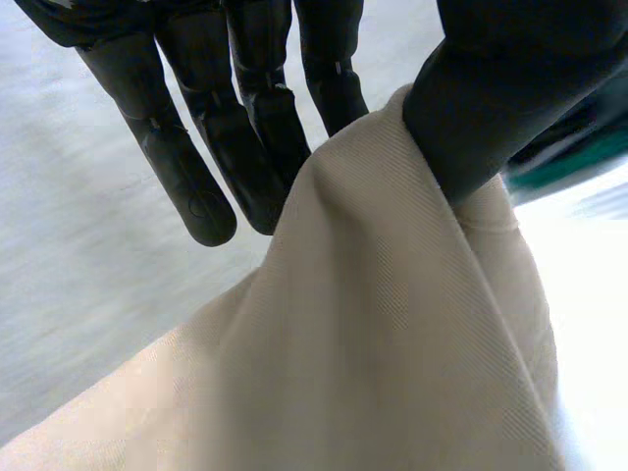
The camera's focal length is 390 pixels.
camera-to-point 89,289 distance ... 52.7 cm
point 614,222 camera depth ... 39.4 cm
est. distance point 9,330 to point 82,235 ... 14.7 cm
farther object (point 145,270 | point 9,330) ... point 145,270
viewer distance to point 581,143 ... 50.8 cm
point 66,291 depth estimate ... 51.3 cm
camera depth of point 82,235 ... 54.4 cm
